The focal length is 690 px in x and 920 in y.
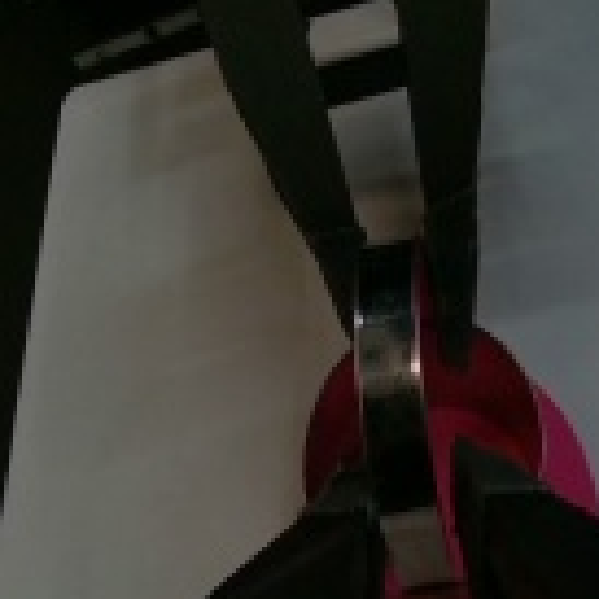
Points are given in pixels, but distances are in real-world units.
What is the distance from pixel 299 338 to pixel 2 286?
0.431 ft

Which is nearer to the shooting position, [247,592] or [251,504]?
[247,592]

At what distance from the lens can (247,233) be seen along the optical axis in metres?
0.264

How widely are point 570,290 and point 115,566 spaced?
15.6 centimetres

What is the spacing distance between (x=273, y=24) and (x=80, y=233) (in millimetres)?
153

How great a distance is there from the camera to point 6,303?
28.4 cm

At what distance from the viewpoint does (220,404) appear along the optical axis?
230 mm

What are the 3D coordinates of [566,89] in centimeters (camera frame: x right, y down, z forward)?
(9.8, -5.8, 25.0)

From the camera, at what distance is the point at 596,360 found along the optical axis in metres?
0.196

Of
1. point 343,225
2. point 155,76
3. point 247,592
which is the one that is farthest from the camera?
point 155,76

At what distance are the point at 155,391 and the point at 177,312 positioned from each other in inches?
0.98

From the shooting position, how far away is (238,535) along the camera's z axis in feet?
0.674

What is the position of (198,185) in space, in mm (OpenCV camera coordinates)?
(-39, -33, 284)

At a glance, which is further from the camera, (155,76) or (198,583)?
(155,76)

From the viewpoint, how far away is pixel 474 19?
160 mm

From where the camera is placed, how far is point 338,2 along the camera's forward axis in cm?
30.6

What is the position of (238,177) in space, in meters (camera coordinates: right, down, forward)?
(-0.023, -0.035, 0.279)

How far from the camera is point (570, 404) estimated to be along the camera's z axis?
19.2cm

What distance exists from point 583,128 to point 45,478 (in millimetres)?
207

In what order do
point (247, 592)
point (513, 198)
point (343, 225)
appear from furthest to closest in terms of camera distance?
point (513, 198)
point (343, 225)
point (247, 592)

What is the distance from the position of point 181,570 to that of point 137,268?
99 millimetres

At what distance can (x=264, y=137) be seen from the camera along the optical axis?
17.2 centimetres

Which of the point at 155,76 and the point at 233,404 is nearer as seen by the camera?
the point at 233,404
